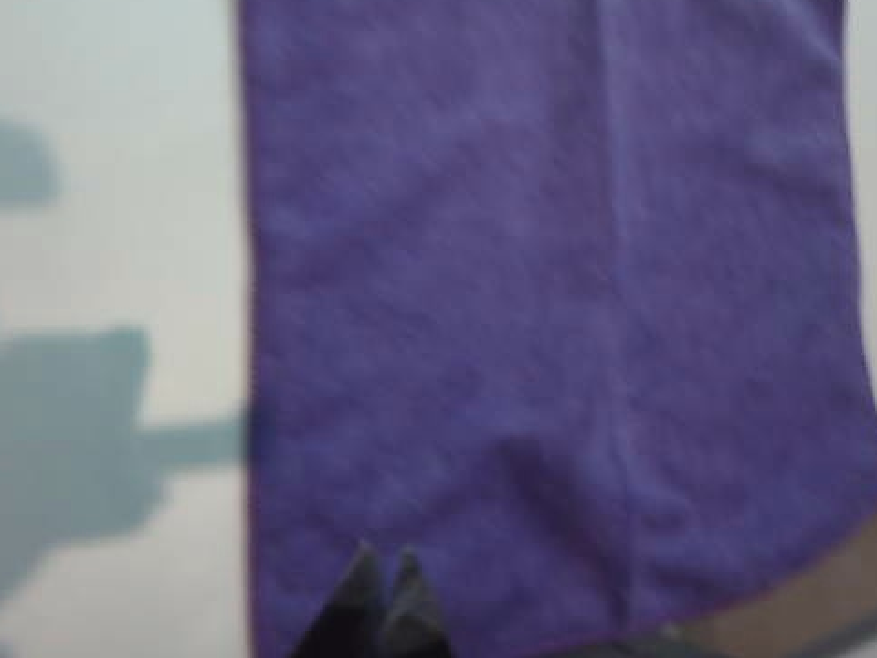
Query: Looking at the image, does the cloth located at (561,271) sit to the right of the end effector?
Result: yes
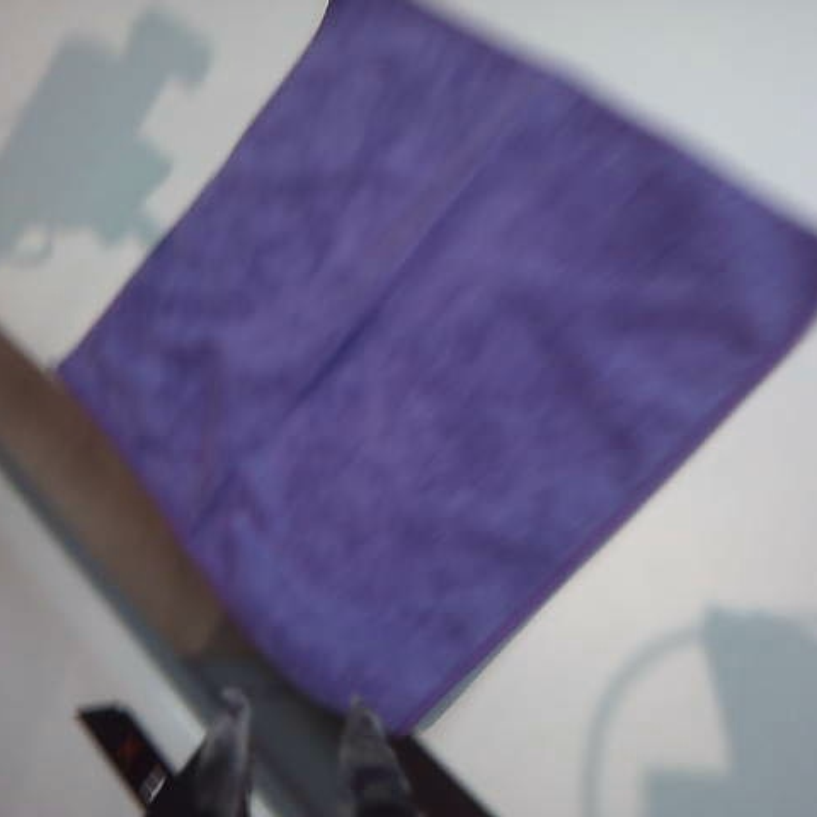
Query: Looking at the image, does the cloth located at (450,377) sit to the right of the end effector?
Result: yes
